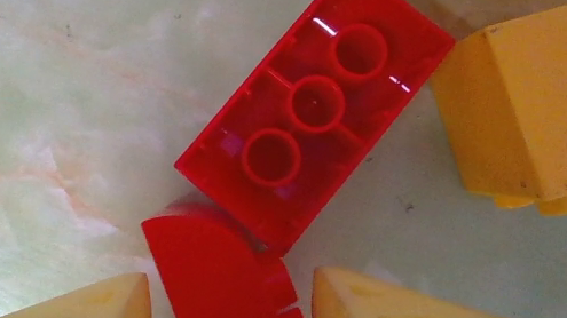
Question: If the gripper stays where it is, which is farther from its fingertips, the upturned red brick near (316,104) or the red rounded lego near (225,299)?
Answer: The upturned red brick.

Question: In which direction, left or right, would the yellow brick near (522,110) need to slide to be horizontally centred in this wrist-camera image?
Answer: Left.

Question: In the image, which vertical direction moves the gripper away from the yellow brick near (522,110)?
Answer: Down.

